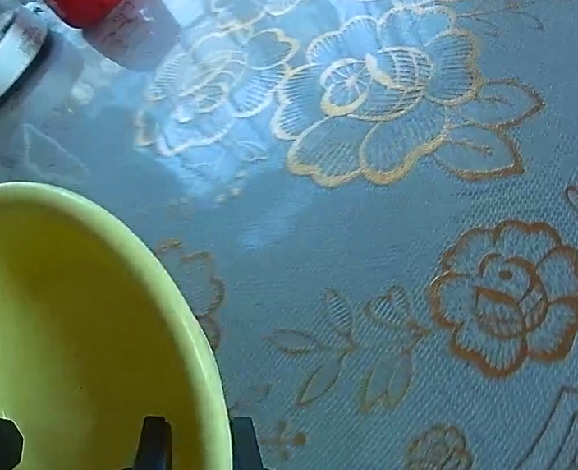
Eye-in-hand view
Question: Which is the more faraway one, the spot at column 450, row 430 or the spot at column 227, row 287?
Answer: spot at column 227, row 287

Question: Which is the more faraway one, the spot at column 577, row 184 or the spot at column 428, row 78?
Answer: spot at column 428, row 78

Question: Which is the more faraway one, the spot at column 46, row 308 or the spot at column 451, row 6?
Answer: spot at column 451, row 6

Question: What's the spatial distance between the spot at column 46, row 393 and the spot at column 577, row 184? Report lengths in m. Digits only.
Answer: 0.20

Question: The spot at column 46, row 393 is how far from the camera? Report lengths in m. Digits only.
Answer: 0.14

